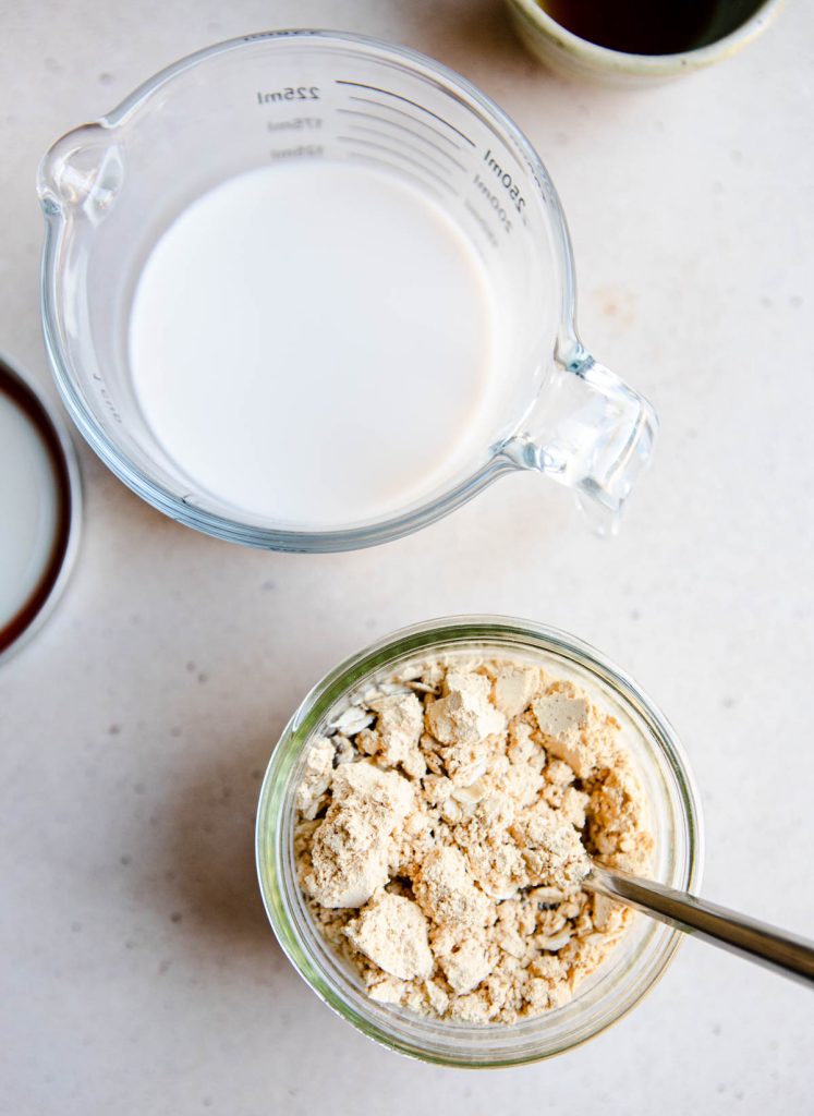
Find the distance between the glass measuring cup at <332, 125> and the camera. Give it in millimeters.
Roughly 333 millimeters.
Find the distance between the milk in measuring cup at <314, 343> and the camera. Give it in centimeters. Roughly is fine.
Roughly 32 centimeters.
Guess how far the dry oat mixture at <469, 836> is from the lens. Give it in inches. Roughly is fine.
Roughly 12 inches.
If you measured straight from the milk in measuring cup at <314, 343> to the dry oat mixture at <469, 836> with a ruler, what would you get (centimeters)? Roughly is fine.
Roughly 10 centimeters.
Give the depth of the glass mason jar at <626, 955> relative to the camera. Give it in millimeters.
Roughly 310 millimeters.
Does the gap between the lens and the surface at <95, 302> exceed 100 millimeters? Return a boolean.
True
